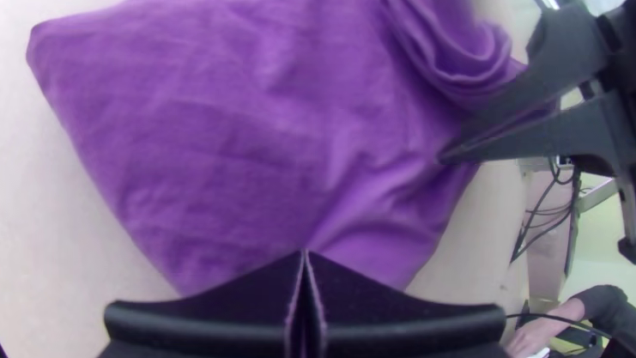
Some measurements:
What's the depth of the spot at (203, 180) in this frame? Measure in inches. A rough figure will do.
3in

What's the depth of the spot at (50, 142) in this frame? Measure in inches. A rough figure will do.
3in

Estimate the camera's range to the spot at (511, 209). Measure in inches. A rough figure will do.
14in

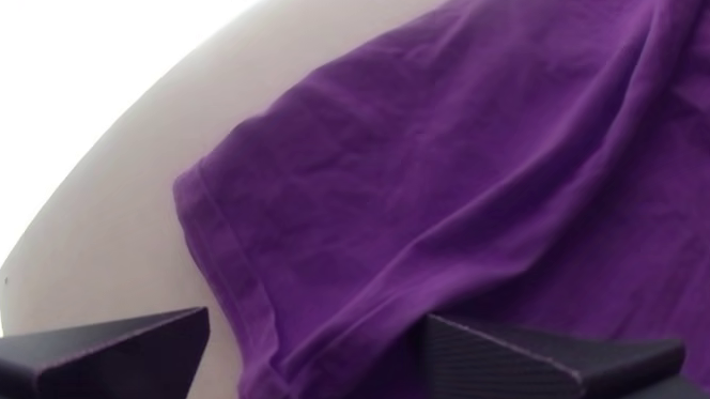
What's the depth of the spot at (423, 165) in this frame? Measure in inches. A rough figure will do.
5in

What's the depth of the spot at (496, 76) in this frame? Measure in inches. A rough figure will do.
6in

Estimate the camera's range to the spot at (503, 187). Measure in inches. A rough figure will do.
5in

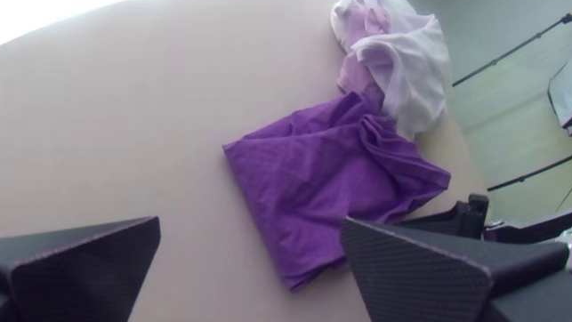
What's the depth of the spot at (296, 165) in this frame? Measure in inches. A rough figure will do.
14in

What's the depth of the spot at (295, 116) in this frame? Measure in inches. A rough figure will do.
16in

Estimate the camera's range to the spot at (191, 231). Measure in inches. A rough figure will do.
12in

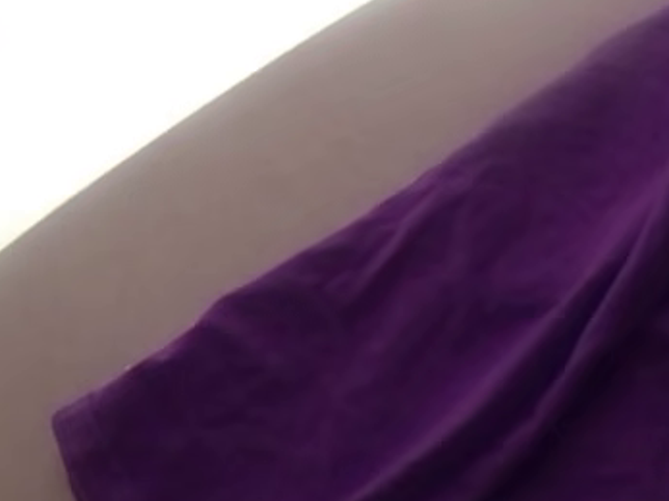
What's the depth of the spot at (238, 432) in this frame? Measure in inches. A rough figure will do.
10in

What's the depth of the spot at (482, 378) in this frame? Measure in inches. A rough figure will do.
10in

Estimate the camera's range to the spot at (315, 278). Measure in inches. A rough figure will do.
11in

